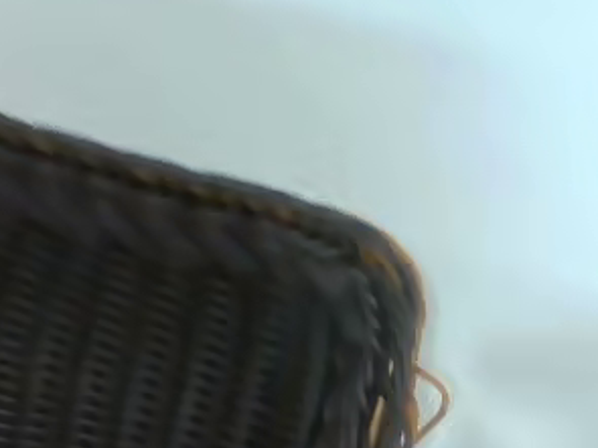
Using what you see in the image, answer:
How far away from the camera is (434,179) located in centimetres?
55.0

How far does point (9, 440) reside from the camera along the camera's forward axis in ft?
1.75

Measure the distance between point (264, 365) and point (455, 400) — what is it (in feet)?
0.28

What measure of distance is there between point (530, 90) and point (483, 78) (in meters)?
0.02

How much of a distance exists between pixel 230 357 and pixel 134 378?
0.04m

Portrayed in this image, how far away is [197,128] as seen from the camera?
22.18 inches

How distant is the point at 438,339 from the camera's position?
54.3 cm

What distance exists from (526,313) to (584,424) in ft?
0.17

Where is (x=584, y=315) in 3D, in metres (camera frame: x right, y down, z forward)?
(0.122, 0.040, 0.538)

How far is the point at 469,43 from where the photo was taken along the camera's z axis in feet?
1.82

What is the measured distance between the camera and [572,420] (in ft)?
1.75

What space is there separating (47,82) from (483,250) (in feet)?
0.70

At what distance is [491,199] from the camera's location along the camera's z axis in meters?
0.55

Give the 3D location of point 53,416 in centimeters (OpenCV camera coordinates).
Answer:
(-10.8, 8.5, 53.4)

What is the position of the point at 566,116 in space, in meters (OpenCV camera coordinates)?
(0.115, -0.046, 0.547)

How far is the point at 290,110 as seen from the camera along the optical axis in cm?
56.0

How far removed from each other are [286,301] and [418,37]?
0.13 meters

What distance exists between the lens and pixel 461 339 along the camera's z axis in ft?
1.78
